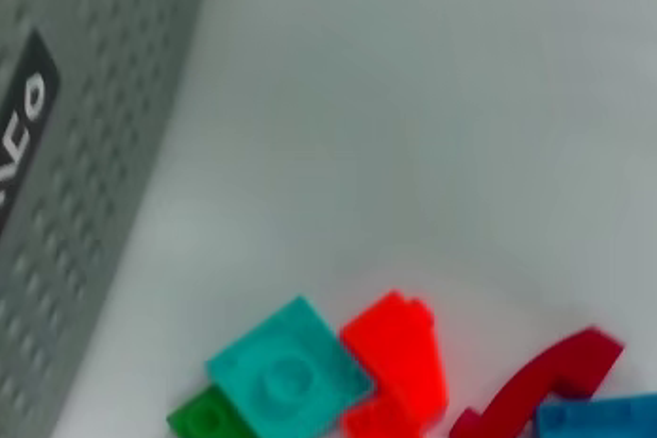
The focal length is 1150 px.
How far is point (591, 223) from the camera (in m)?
0.31
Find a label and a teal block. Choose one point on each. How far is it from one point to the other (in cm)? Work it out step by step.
Label: pixel (10, 144), depth ~ 21.3 cm
Teal block: pixel (287, 374), depth ~ 28.9 cm
Gap across the image ~ 7.4 cm
Depth gap = 28.9 - 21.3 = 7.6 cm
Straight-line distance = sqrt(gap across the image**2 + depth gap**2) = sqrt(7.4**2 + 7.6**2) = 10.6 cm
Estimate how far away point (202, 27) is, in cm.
34.4
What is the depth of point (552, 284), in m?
0.30
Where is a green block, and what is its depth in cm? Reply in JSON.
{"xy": [208, 425], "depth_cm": 28.5}
